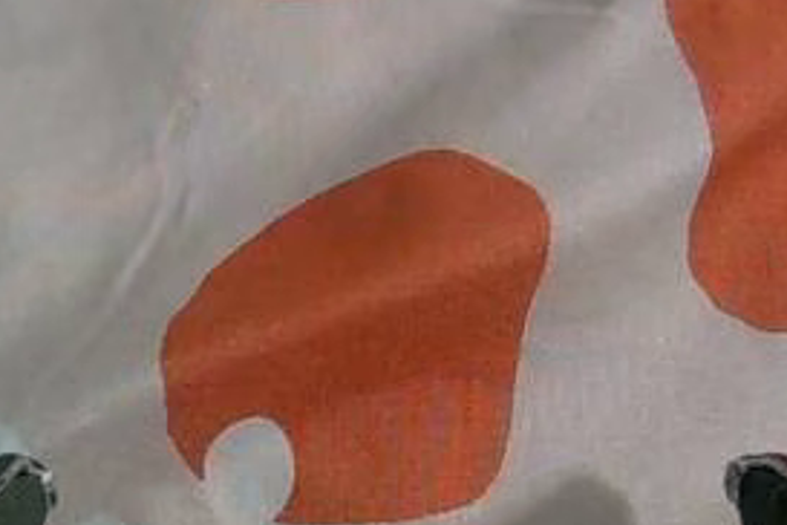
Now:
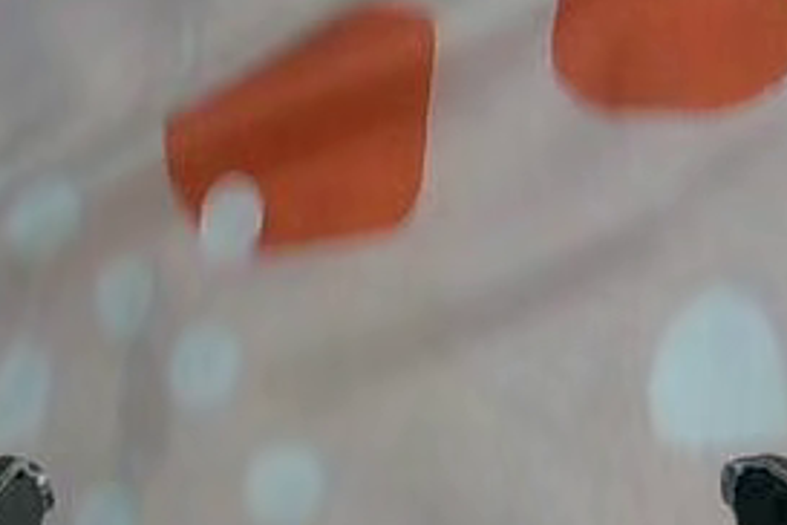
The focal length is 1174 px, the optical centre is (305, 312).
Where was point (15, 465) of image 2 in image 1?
on the gripper
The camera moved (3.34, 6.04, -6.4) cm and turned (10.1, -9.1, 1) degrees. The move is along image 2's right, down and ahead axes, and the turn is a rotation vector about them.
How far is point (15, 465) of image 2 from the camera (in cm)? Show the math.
In image 1: it moves with the camera, so can't triangulate
Depth by eye ≈ 10.8 cm
